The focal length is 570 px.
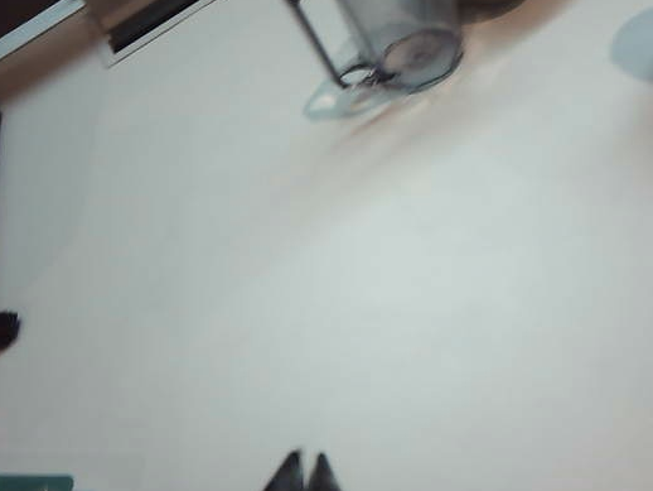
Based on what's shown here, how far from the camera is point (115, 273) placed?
37.3 centimetres

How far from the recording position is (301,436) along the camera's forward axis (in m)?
0.262

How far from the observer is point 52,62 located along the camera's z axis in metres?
0.589

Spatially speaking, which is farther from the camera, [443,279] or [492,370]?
[443,279]

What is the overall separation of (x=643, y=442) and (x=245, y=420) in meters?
0.172

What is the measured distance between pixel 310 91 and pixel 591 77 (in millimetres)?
185

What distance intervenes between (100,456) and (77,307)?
0.105m

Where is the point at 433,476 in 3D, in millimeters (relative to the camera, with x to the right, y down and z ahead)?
(43, 94, 231)

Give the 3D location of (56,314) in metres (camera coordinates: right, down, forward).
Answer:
(-0.169, 0.043, 0.371)

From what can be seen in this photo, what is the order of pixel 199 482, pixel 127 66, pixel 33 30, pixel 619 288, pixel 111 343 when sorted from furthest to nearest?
pixel 33 30
pixel 127 66
pixel 111 343
pixel 199 482
pixel 619 288

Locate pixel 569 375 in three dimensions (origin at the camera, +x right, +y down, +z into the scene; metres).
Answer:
(0.101, 0.054, 0.232)

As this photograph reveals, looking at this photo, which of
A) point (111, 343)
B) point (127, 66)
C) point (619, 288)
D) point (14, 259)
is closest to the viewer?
point (619, 288)

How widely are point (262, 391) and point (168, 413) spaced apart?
5.2 cm

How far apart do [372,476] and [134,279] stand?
20.0 cm

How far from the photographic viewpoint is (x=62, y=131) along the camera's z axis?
50.1cm

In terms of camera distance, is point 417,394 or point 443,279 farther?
point 443,279

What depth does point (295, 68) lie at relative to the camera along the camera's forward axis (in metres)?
0.432

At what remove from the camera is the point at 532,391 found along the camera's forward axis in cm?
23.4

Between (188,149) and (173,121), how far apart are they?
0.138ft

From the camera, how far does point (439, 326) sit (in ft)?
0.876

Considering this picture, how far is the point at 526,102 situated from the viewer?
0.328m

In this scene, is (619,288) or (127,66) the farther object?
(127,66)

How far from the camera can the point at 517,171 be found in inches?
11.89
